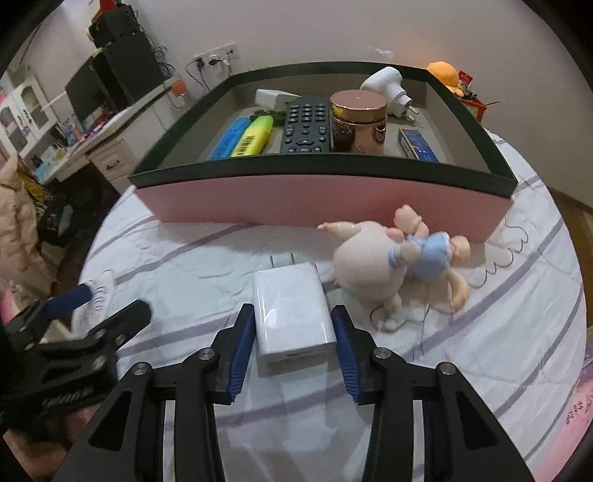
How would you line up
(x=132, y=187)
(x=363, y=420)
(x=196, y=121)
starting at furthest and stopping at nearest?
(x=132, y=187), (x=196, y=121), (x=363, y=420)

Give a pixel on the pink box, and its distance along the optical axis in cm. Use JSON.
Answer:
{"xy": [319, 204], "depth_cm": 13.6}

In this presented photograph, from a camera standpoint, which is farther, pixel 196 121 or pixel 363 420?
pixel 196 121

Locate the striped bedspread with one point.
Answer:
(500, 315)

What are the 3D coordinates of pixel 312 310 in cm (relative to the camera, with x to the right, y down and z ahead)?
(1.0, 2.7, 10.7)

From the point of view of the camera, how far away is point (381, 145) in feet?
0.541

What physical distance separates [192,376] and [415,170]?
13.2 cm

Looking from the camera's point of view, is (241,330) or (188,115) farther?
(188,115)

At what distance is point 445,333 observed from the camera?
0.102m

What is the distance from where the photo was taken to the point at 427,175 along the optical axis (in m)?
0.099

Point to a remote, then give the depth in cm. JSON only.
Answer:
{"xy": [306, 124], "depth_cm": 18.4}

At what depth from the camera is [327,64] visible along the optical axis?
223mm

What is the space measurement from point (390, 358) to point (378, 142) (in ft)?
0.521

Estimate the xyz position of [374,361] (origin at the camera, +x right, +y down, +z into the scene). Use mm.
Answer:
(29, 38, 71)

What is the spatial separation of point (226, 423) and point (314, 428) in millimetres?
49

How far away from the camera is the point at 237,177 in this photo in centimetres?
13.0

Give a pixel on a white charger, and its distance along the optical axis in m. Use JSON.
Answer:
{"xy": [293, 315], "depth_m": 0.106}

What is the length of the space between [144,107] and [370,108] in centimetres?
107.8

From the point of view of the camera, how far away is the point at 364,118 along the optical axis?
0.140 m

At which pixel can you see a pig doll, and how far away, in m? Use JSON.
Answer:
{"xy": [374, 260], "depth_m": 0.098}

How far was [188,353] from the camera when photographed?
0.124 m

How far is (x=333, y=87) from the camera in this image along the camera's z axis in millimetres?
248

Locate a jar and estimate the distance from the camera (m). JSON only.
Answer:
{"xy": [358, 119], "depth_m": 0.142}
